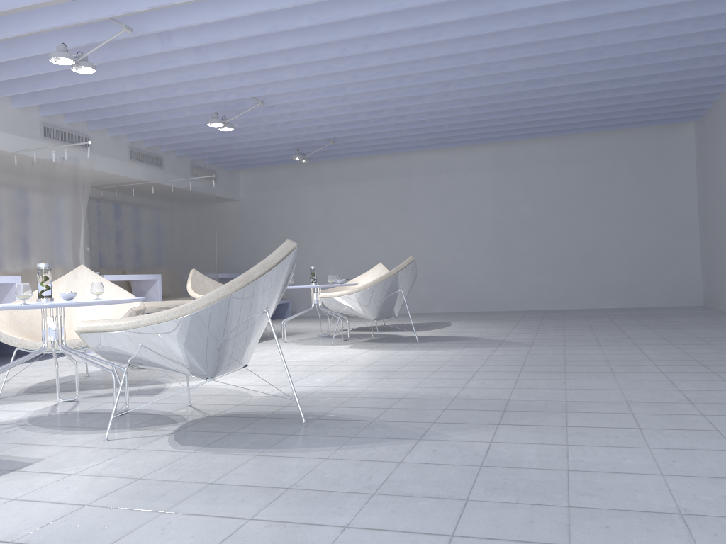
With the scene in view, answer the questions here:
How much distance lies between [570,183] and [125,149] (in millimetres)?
6130

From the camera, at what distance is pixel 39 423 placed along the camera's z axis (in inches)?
111

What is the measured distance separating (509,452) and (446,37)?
151 inches

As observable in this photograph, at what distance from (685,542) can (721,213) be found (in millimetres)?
7134

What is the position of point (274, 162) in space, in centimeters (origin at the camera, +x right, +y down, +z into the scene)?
(-143, -175, 1007)

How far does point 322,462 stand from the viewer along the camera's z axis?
2007mm

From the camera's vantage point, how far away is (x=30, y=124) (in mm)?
6530

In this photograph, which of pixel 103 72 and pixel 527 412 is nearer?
pixel 527 412

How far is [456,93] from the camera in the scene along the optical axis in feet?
22.1

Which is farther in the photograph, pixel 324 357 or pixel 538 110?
pixel 538 110

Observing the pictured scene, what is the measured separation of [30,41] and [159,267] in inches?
148

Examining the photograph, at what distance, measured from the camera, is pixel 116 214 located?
8.44 metres

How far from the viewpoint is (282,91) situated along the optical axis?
6.19 meters

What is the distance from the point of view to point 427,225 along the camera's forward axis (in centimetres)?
977

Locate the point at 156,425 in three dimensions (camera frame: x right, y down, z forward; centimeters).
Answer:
(-87, 65, 266)

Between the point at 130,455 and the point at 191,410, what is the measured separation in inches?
29.6

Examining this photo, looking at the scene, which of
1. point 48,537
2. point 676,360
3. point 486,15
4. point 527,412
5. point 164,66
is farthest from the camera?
point 164,66

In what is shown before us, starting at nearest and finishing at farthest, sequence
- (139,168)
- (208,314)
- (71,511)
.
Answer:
1. (71,511)
2. (208,314)
3. (139,168)

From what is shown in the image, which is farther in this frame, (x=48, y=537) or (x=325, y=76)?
(x=325, y=76)

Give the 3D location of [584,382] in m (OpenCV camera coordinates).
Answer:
(1.13, 0.57, 3.21)

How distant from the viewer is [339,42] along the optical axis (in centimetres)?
527

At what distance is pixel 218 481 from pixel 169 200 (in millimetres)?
6847

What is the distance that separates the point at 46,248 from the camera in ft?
19.8
